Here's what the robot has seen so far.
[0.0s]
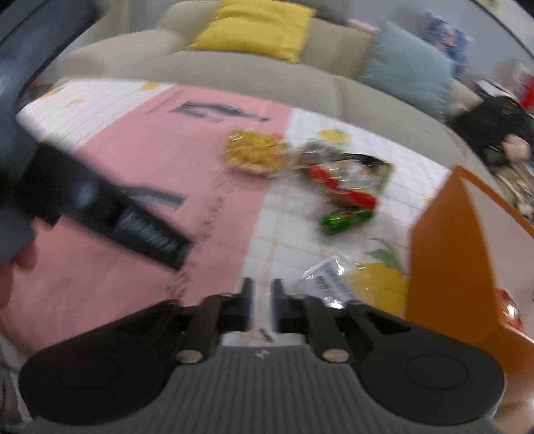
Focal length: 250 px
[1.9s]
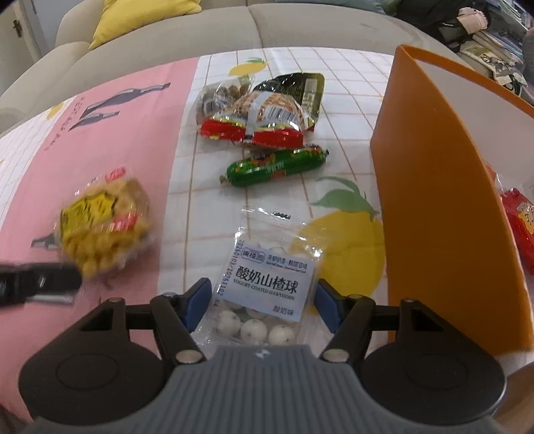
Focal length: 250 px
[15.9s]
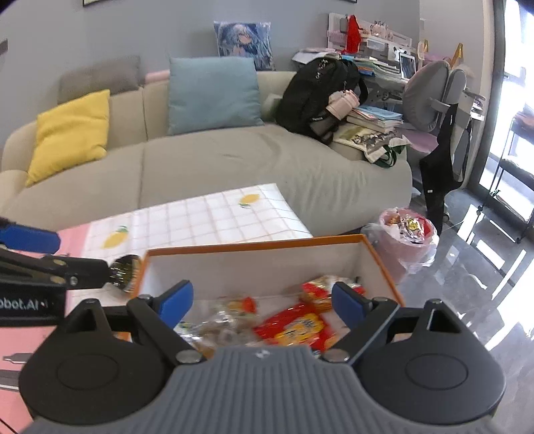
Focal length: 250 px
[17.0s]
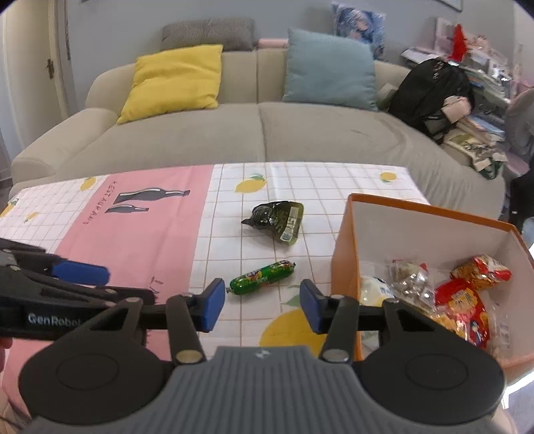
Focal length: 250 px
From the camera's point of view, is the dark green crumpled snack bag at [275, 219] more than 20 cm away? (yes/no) yes
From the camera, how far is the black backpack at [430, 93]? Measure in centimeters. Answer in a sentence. The black backpack at [430, 93] lies at roughly 77.8 cm from the camera.
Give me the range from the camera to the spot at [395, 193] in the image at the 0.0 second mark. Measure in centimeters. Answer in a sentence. The distance between the camera and the spot at [395, 193] in the image at the 0.0 second mark comes out to 35.4 cm.
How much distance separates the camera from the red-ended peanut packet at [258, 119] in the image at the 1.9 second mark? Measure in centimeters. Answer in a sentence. The red-ended peanut packet at [258, 119] in the image at the 1.9 second mark has a depth from the camera of 18.2 cm.
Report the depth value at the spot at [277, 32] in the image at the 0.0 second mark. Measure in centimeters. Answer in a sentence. The spot at [277, 32] in the image at the 0.0 second mark is at a depth of 79.5 cm.
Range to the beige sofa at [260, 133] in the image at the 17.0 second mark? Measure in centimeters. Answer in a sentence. Relative to the camera, the beige sofa at [260, 133] in the image at the 17.0 second mark sits at a depth of 75.2 cm.
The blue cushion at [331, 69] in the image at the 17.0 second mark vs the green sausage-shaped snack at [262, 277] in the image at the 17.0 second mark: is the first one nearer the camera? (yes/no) no
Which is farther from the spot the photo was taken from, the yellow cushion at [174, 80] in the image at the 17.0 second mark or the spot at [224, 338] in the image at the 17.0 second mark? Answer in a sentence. Of the yellow cushion at [174, 80] in the image at the 17.0 second mark and the spot at [224, 338] in the image at the 17.0 second mark, the more remote from the camera is the yellow cushion at [174, 80] in the image at the 17.0 second mark.
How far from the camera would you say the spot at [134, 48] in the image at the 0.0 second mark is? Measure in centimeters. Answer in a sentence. The spot at [134, 48] in the image at the 0.0 second mark sits 70.2 cm from the camera.
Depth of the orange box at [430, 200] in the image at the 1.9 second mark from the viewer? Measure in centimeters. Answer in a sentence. From the lens, the orange box at [430, 200] in the image at the 1.9 second mark is about 11.1 cm away.
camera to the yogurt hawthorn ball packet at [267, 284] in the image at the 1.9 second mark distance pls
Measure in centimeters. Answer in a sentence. The yogurt hawthorn ball packet at [267, 284] in the image at the 1.9 second mark lies at roughly 13.1 cm from the camera.
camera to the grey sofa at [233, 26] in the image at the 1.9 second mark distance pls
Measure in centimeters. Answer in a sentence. The camera is separated from the grey sofa at [233, 26] in the image at the 1.9 second mark by 49.9 cm.
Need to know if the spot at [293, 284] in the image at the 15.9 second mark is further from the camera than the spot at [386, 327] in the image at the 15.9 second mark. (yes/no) yes
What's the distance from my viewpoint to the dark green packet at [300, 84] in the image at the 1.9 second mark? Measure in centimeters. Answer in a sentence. From the lens, the dark green packet at [300, 84] in the image at the 1.9 second mark is about 25.5 cm away.
